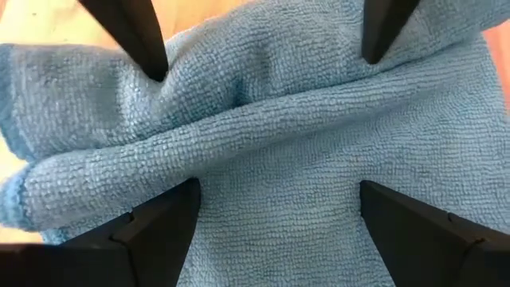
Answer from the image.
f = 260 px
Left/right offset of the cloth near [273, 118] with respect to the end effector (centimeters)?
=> 0.4 left
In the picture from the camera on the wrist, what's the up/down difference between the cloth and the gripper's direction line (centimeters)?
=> 3.3 up
